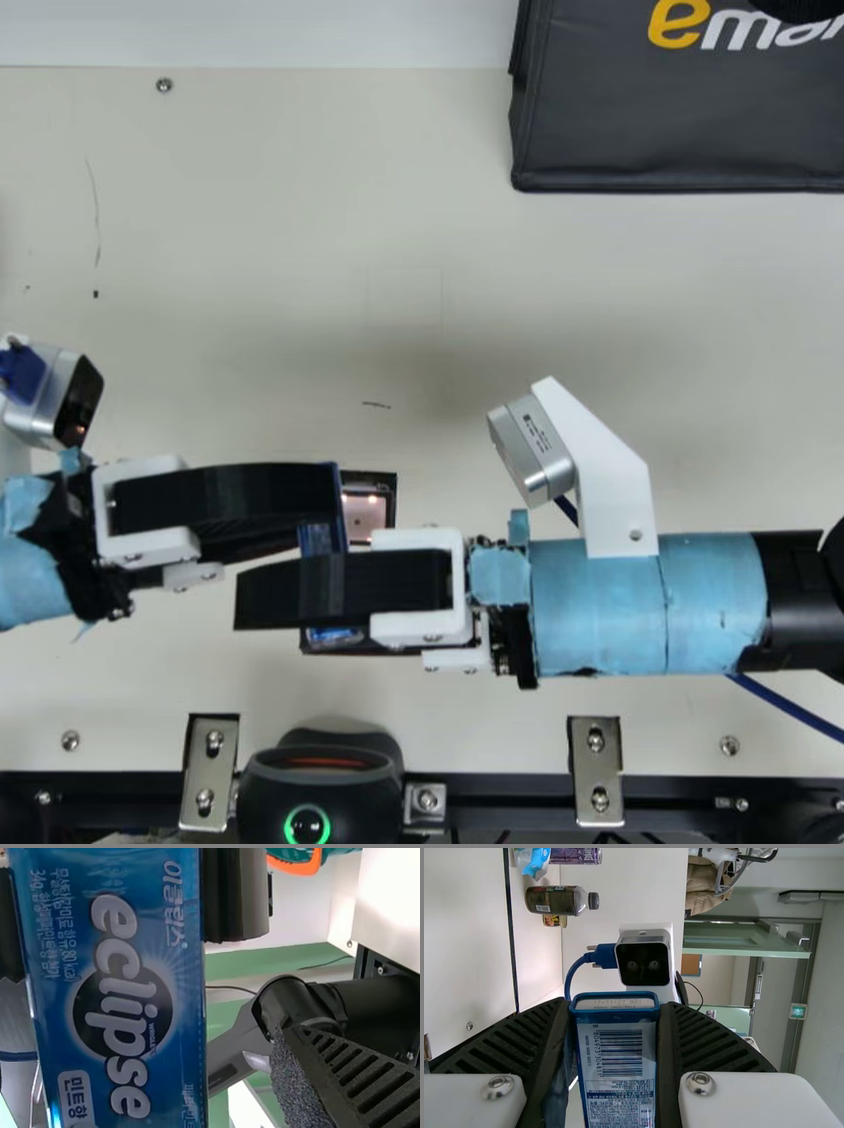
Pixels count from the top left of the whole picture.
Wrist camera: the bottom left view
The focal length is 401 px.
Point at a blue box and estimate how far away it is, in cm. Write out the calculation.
Location: (112, 1125)
Endpoints: (32, 1010), (203, 1006)
Span in the image = sqrt((203 - 32)**2 + (1010 - 1006)**2) = 171 px
Physical span ~ 3.7 cm
Distance from the camera = focal length * physical span / span in the image = 401 * 3.7 / 171 = 8.7 cm
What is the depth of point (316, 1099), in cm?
8.4
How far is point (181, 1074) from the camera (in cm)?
9.3
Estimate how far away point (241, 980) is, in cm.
107.0
